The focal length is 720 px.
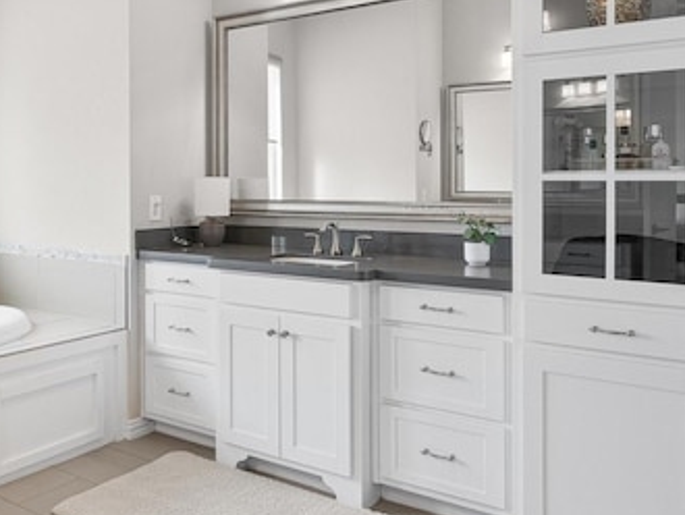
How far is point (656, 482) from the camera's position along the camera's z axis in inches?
88.4

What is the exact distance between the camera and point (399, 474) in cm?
276

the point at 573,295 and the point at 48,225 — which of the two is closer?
the point at 573,295

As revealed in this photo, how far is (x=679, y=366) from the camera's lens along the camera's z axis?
2.18 metres

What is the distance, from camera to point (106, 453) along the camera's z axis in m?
3.23

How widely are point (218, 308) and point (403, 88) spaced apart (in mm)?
1248

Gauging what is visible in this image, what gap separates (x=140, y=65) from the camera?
10.6 feet

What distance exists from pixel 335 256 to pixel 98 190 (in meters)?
1.19

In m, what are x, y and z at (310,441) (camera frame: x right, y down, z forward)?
(-0.13, 0.69, 2.84)

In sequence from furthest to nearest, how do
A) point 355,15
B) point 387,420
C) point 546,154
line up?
point 355,15 > point 387,420 > point 546,154

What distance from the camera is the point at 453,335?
8.53ft

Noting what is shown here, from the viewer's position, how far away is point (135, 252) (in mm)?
3335

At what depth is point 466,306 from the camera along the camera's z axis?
256 centimetres

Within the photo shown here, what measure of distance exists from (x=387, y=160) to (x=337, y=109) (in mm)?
353

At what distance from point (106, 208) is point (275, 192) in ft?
2.71

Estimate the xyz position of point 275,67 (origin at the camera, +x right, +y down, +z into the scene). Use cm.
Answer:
(-33, -94, 348)

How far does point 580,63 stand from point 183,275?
6.18 ft

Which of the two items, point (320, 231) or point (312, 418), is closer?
point (312, 418)

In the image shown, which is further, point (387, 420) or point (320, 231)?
point (320, 231)

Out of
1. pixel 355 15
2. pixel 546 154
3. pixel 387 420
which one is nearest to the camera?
pixel 546 154

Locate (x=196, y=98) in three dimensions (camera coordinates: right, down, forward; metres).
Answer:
(-0.76, -0.83, 3.62)

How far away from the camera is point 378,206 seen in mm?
3262

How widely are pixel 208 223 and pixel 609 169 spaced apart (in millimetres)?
1960
